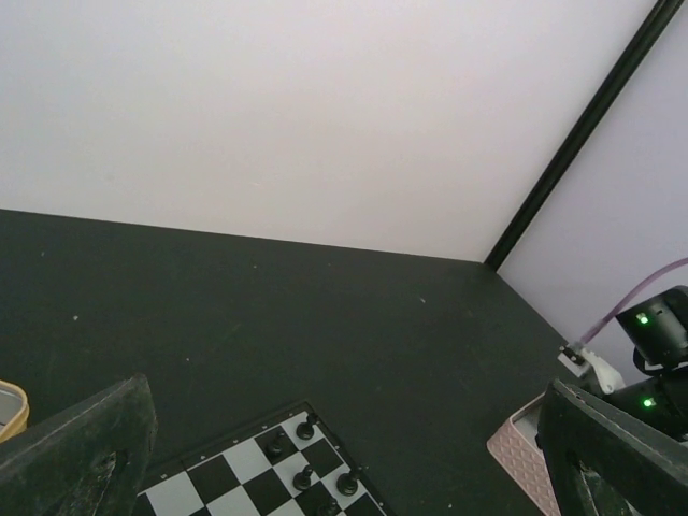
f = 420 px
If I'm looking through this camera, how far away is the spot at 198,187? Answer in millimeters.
634 mm.
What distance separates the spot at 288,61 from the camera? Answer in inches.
22.6 in.
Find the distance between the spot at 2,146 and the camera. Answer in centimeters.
50.6 cm.
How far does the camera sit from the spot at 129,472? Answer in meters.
0.085 m.
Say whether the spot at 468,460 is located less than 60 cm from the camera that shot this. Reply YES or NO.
YES.
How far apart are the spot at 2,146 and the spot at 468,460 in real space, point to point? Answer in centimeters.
66.6 cm.
